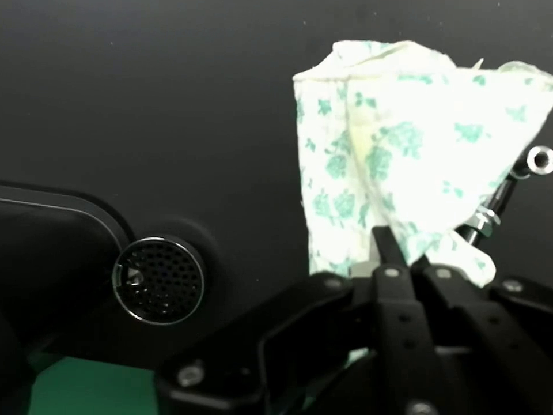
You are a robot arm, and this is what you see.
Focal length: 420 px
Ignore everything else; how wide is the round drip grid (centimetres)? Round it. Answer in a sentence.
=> The span of the round drip grid from edge to edge is 9 centimeters.
